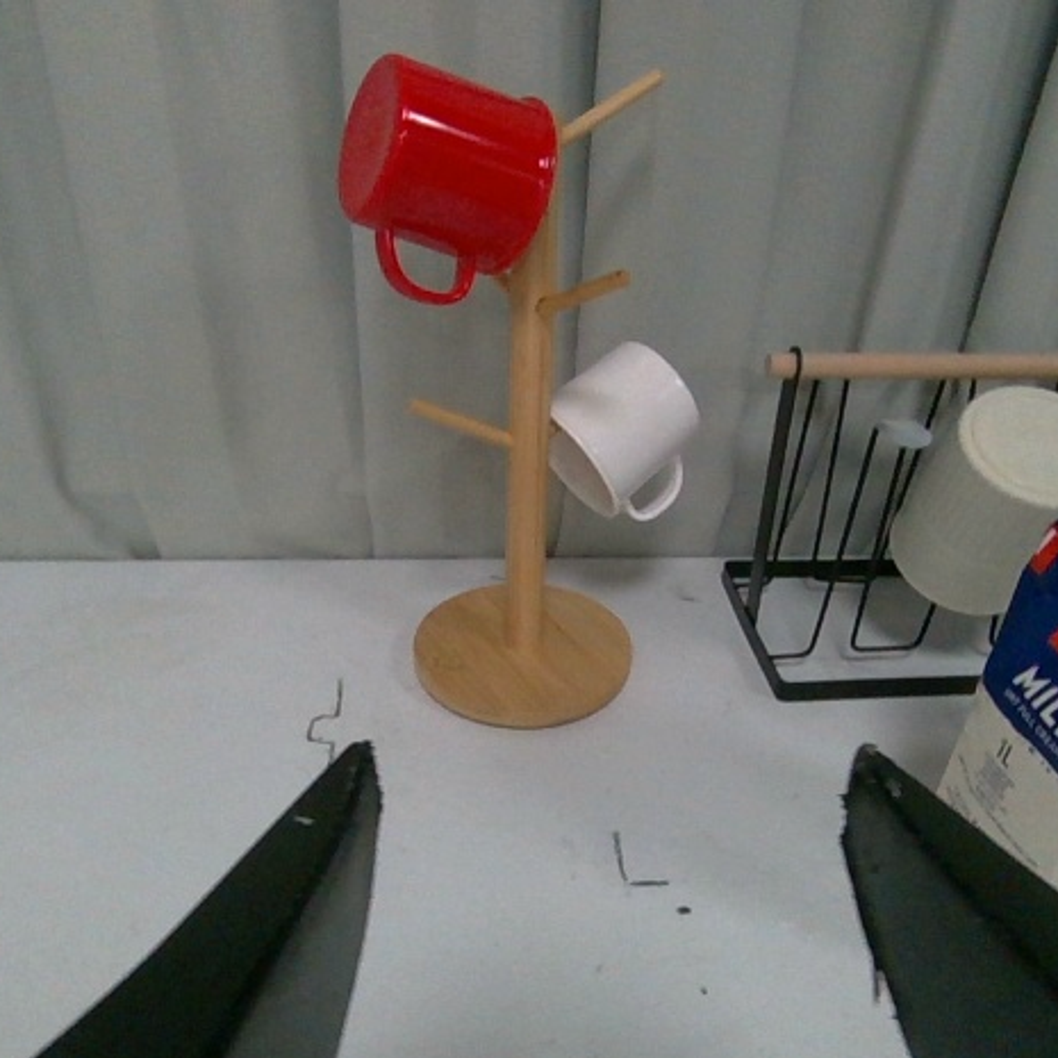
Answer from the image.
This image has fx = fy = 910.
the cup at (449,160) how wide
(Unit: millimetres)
Roughly 83 millimetres

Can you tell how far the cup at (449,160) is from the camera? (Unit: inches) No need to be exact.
Roughly 13 inches

